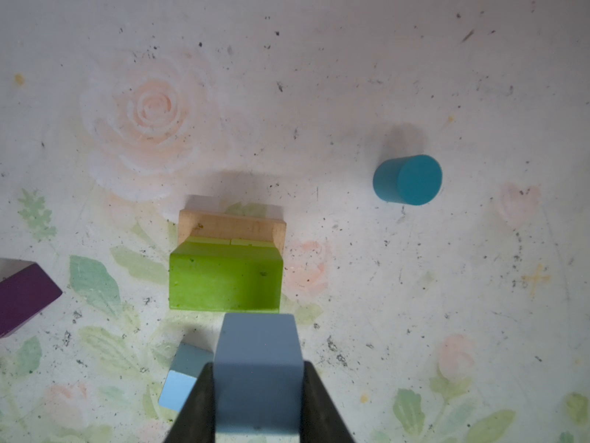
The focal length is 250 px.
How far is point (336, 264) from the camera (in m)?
0.197
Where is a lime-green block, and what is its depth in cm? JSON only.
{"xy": [222, 277], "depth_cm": 13.0}
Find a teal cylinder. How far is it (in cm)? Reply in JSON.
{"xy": [406, 177], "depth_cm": 15.7}
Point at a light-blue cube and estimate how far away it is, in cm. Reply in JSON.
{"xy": [259, 365], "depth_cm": 8.2}
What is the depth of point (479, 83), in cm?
17.8
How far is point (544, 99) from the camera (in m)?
0.182
